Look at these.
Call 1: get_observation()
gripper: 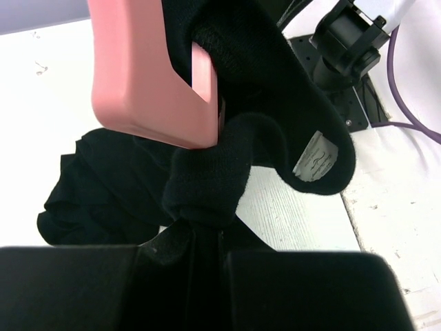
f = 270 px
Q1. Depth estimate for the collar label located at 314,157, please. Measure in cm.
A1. Somewhere near 13.3 cm.

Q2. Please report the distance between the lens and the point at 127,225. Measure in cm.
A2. Approximately 37.8 cm.

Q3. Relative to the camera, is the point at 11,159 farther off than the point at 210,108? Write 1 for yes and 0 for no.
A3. 1

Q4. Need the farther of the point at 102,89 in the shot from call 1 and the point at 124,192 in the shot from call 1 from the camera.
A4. The point at 124,192 in the shot from call 1 is the more distant one.

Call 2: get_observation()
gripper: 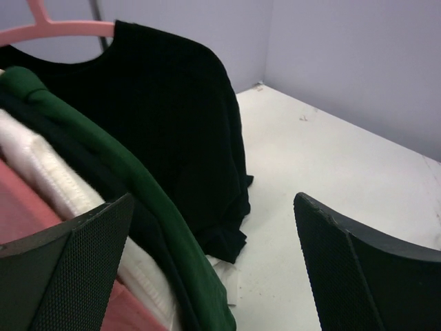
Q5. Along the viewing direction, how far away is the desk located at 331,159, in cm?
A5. About 68.6 cm.

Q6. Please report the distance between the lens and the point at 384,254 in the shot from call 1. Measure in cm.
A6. 38.5 cm from the camera.

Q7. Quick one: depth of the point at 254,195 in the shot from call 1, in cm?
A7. It's 41.6 cm away.

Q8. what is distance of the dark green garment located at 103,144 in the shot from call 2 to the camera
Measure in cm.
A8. 17.3 cm or so.

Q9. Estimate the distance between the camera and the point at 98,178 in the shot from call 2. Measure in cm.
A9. Roughly 15.8 cm from the viewpoint.

